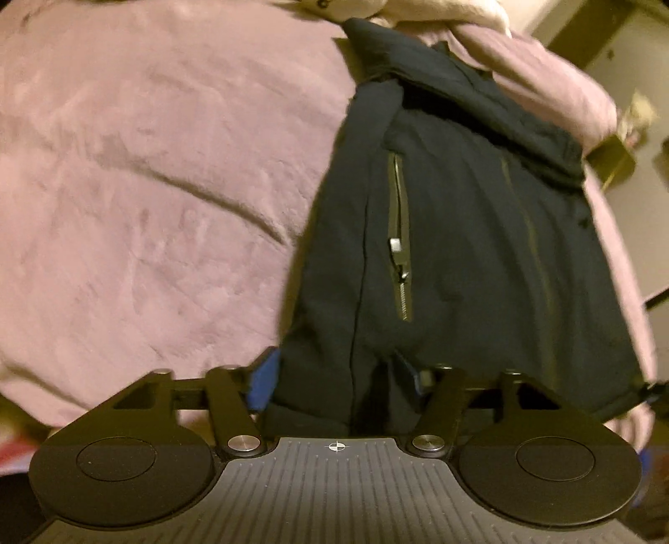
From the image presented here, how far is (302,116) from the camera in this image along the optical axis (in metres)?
0.271

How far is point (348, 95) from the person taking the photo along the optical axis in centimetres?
32.7

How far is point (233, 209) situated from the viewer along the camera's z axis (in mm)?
202

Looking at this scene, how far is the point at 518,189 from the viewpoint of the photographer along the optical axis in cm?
34.8

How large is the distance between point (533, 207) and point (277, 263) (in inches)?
13.24

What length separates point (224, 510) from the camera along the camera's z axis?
1.63 inches

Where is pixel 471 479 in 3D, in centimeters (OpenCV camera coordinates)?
(2.7, 4.0, 4.7)

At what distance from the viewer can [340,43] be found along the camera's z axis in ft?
1.390

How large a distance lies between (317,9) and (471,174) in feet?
1.599

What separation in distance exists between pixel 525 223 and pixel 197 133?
35.0 cm

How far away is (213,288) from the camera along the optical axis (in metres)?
0.178

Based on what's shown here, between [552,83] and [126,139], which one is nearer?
[126,139]

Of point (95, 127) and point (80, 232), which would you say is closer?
point (80, 232)

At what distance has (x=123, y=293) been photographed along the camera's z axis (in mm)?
152

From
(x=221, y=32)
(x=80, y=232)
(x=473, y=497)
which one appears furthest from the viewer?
(x=221, y=32)

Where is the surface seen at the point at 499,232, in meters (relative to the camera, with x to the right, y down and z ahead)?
(0.163, -0.043, 0.275)

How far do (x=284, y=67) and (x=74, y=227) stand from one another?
296mm

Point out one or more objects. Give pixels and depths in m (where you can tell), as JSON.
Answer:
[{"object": "pink bedspread", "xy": [146, 168], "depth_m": 0.186}, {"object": "yellow side table", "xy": [615, 155]}, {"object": "pink pillow", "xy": [544, 84], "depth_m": 0.556}, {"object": "dark navy jacket", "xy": [460, 251], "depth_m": 0.237}]
